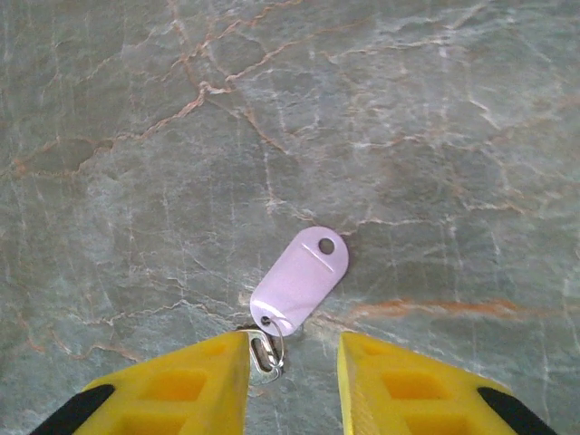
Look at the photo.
camera to the spot at (467, 332) distance pls
112 mm.
Nearer to camera: the spot at (512, 188), or the spot at (255, 365)?
The spot at (512, 188) is closer to the camera.
is the spot at (166, 240) more distant from the lens than the spot at (455, 128)
Yes
What's the distance to the lilac tag at (301, 280) from the camera position?
About 127 mm.
Taking 300 mm as the threshold, is the spot at (331, 15) beyond it from the camera?
No
How far is the spot at (166, 240) from the lilac tag at (301, 280)?
About 66 mm.
What is the distance between the camera and the spot at (463, 213)?
The spot at (463, 213) sits about 109 mm away.
